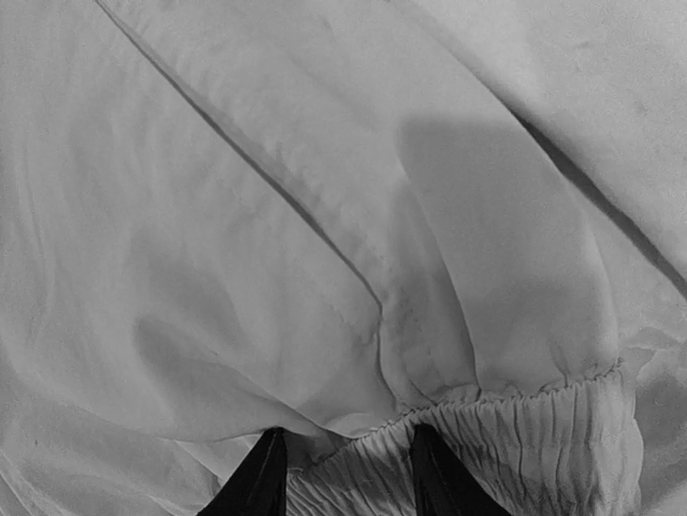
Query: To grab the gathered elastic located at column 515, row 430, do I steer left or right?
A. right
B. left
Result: A
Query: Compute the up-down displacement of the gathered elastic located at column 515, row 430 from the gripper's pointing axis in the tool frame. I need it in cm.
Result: 1.6 centimetres up
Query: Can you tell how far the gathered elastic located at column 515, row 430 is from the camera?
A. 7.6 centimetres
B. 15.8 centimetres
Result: A
